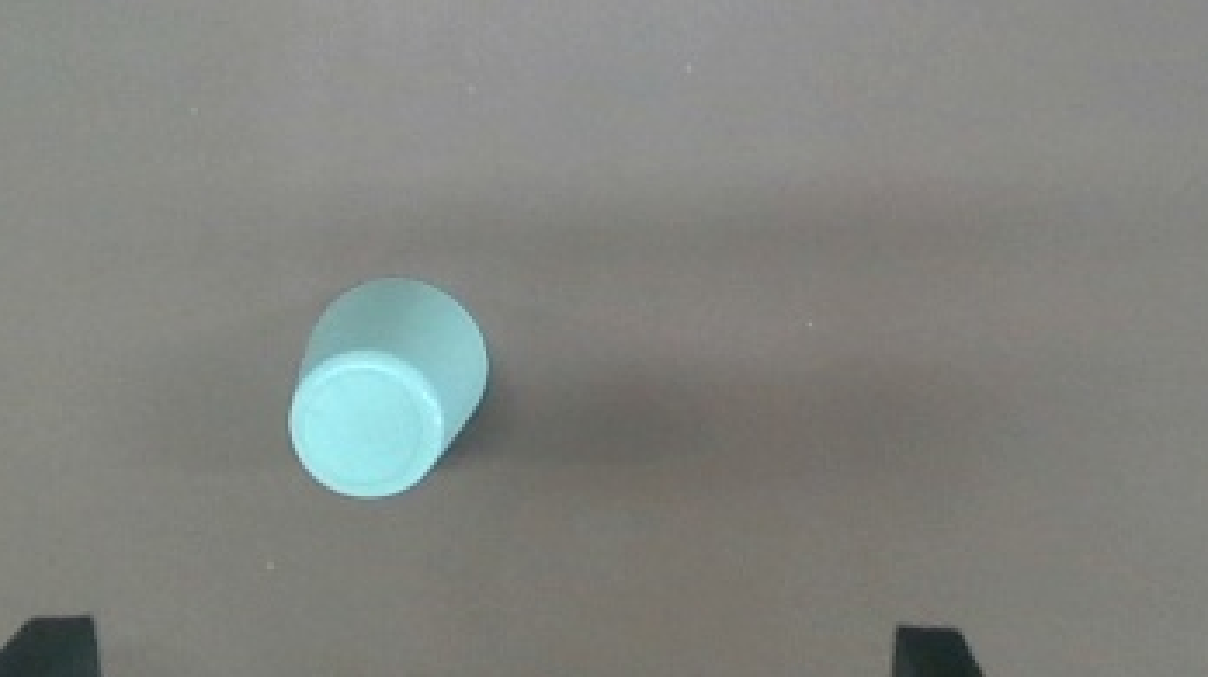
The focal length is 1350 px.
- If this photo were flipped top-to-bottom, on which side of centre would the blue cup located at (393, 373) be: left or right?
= left
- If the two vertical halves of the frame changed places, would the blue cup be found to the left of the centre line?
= no
